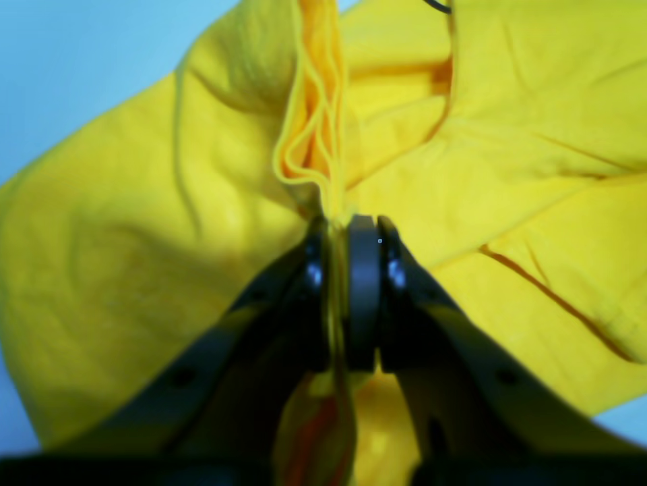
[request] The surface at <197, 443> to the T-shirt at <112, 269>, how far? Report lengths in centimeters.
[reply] Estimated: 13.1 cm.
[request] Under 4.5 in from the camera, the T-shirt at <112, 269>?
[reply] No.
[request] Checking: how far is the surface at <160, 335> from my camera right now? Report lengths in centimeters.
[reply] Depth: 15.9 cm.
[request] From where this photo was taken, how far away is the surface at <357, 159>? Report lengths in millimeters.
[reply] Around 140 mm.
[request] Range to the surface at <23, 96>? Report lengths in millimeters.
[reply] 183 mm, roughly.
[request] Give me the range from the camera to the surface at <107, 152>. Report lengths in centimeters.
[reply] Close to 16.7 cm.
